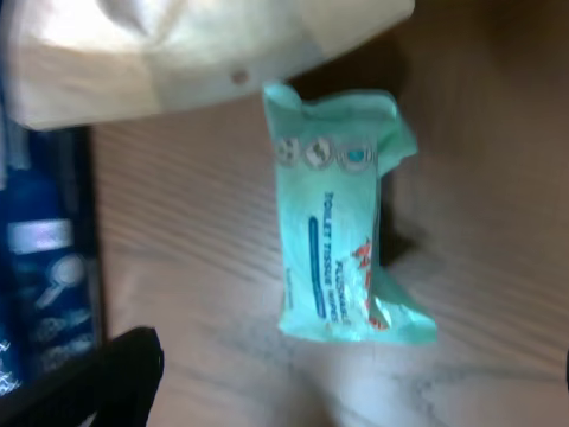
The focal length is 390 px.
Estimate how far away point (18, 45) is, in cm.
14.2
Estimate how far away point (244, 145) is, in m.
0.202
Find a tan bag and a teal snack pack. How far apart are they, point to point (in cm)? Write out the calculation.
Tan bag: pixel (115, 59), depth ~ 15.4 cm
Teal snack pack: pixel (344, 140), depth ~ 15.5 cm
Gap in the image plane ~ 9.8 cm
Depth gap = 15.5 - 15.4 = 0.1 cm
Straight-line distance = sqrt(gap in the image plane**2 + depth gap**2) = sqrt(9.8**2 + 0.1**2) = 9.8 cm
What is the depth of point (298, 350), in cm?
22.8
